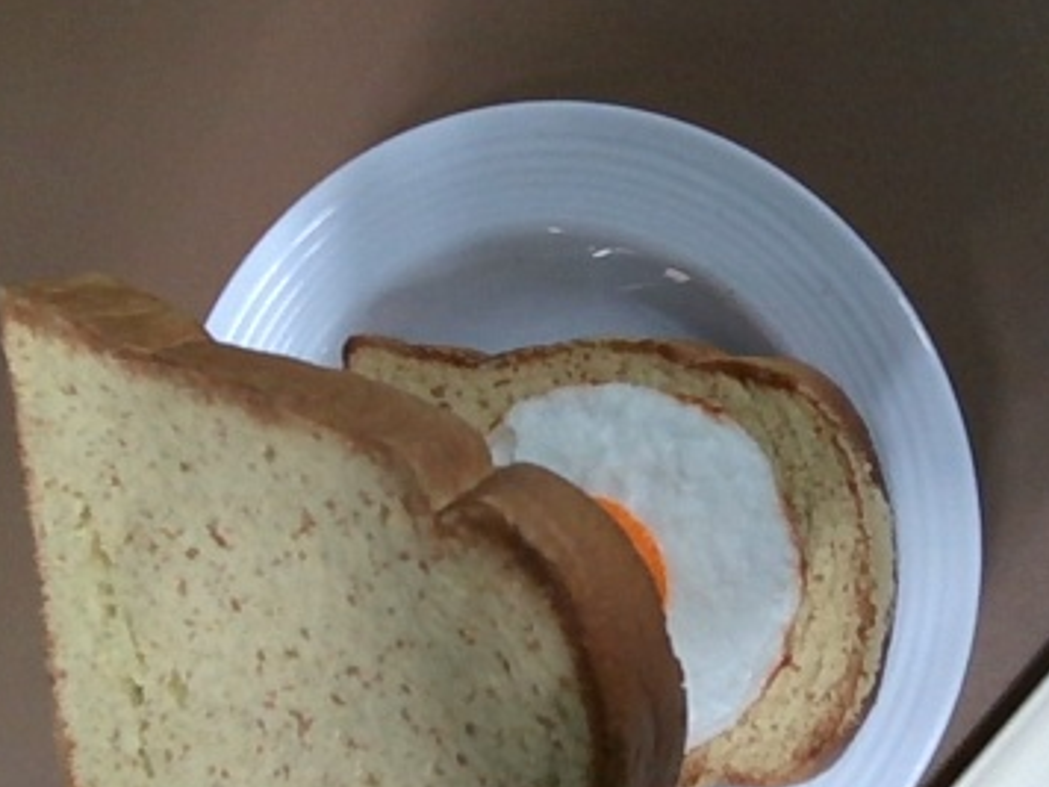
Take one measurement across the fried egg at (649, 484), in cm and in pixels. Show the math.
Physical size ≈ 7.6 cm
Edges: (584, 387), (769, 664)
Size in pixels = √((769 - 584)² + (664 - 387)²) = 333 px
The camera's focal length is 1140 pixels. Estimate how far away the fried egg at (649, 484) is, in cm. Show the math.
Depth = focal length × physical size / size in pixels = 1140 × 7.6 / 333 = 26.0 cm
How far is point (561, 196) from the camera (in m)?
0.28
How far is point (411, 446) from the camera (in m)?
0.15
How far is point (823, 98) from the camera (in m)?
0.29
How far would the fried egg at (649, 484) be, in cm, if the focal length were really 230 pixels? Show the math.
Depth = focal length × physical size / size in pixels = 230 × 7.6 / 333 = 5.2 cm
